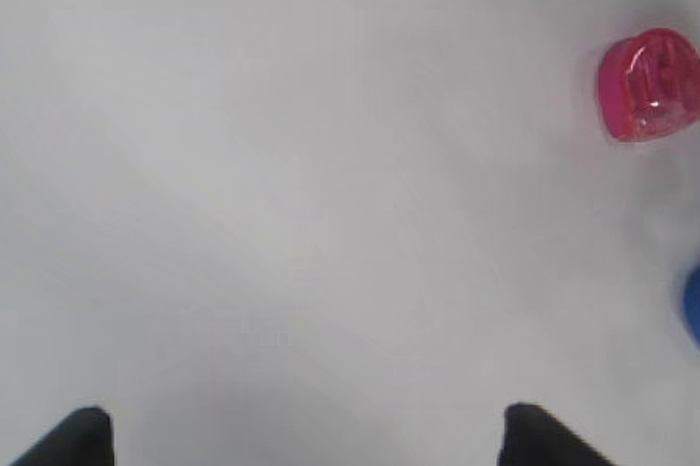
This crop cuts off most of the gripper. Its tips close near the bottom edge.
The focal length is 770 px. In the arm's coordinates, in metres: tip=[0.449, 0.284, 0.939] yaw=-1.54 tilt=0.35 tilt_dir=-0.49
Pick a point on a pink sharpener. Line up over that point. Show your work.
Pink sharpener: pixel (653, 82)
Where the gripper would land: (220, 312)
Gap right in the image ~ 0.165 m
Gap up in the image ~ 0.090 m
Image right, in the arm's axes = (cos(yaw), sin(yaw)) = (cos(-1.54), sin(-1.54)) = (0.031, -1.000)
Image up, in the arm's axes = (-sin(yaw), cos(yaw)) = (1.000, 0.031)
Move = gap right * image right + gap up * image up = 0.165 * (0.031, -1.000) + 0.090 * (1.000, 0.031) = (0.095, -0.162) m
Target = tip + move = (0.449, 0.284) + (0.095, -0.162) = (0.544, 0.122) m
Distance to move = sqrt(0.095**2 + (-0.162)**2) = 0.188 m
Lined up already (within 0.02 m)? 0.188 >= 0.02, so no
